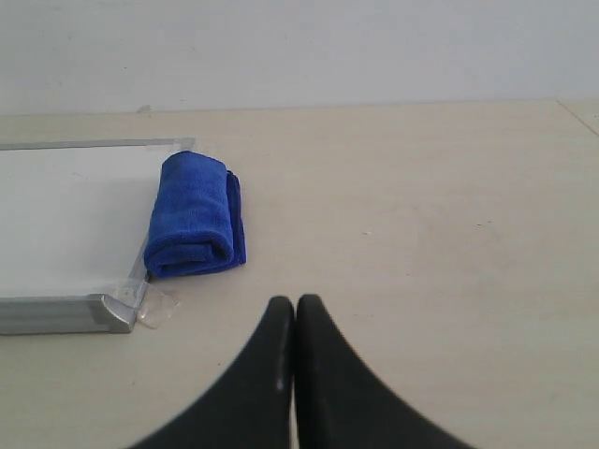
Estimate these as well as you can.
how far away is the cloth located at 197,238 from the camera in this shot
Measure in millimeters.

370 mm

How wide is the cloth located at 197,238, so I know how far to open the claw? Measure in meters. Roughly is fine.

0.08 m

